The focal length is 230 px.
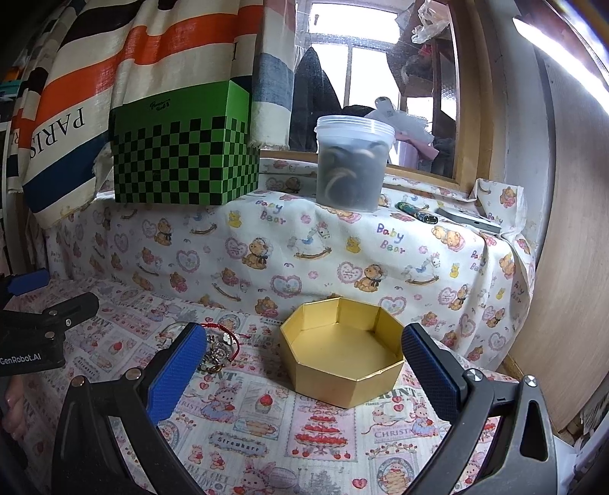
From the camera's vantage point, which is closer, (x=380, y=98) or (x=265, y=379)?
(x=265, y=379)

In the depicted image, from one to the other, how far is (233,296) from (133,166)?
216 millimetres

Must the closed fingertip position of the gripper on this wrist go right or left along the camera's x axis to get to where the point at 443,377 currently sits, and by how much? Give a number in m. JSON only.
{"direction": "right", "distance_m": 0.048}

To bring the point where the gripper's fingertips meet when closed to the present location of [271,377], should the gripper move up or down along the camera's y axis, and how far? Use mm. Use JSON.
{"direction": "down", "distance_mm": 79}

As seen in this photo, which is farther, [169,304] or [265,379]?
[169,304]

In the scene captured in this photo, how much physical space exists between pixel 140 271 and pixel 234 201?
0.197 m

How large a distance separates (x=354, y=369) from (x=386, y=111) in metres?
0.442

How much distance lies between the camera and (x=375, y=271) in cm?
25.8

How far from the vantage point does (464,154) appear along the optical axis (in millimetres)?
333

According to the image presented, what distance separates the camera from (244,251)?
263 mm

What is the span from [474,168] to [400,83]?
277 mm

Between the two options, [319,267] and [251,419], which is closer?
[251,419]

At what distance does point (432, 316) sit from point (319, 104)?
554 mm

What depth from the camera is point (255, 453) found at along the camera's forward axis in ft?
0.403

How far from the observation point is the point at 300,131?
47.7cm

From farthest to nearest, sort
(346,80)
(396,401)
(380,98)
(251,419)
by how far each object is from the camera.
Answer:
(346,80)
(380,98)
(396,401)
(251,419)

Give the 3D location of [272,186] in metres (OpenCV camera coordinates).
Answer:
(-0.049, -0.108, 0.344)

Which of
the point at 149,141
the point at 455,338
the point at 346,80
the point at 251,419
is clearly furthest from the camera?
the point at 346,80

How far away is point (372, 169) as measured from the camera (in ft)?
0.782

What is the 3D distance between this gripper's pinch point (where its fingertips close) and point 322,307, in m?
0.144

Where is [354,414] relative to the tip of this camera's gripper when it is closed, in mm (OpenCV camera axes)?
(42, 100, 37)

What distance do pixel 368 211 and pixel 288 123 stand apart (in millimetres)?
160

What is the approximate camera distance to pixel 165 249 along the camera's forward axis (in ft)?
0.908

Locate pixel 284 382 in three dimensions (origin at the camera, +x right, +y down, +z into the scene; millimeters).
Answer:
(-19, 118, 197)

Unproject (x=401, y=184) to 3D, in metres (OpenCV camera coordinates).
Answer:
(0.150, -0.112, 0.328)

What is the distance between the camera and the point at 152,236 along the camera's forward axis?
27.0 centimetres

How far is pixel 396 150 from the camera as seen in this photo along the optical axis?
1.283 ft
